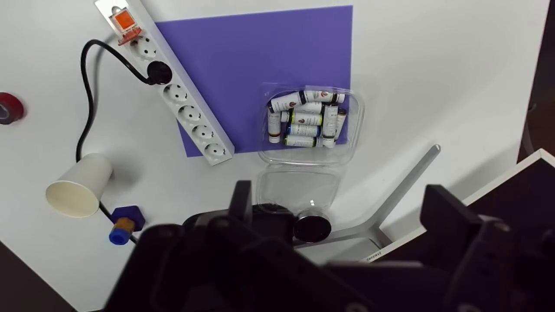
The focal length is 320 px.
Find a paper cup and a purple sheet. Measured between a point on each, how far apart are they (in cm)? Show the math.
Paper cup: pixel (74, 193), depth ~ 58.6 cm
Purple sheet: pixel (239, 51), depth ~ 54.4 cm
Offset in the image plane ~ 39.7 cm
Depth offset = 58.6 - 54.4 = 4.2 cm
Straight-line distance = sqrt(offset in the image plane**2 + depth offset**2) = sqrt(39.7**2 + 4.2**2) = 39.9 cm
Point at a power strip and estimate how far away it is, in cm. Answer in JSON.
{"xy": [126, 15], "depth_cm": 47.1}
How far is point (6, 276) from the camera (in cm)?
115.8
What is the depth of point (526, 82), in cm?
59.9
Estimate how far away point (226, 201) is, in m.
0.73
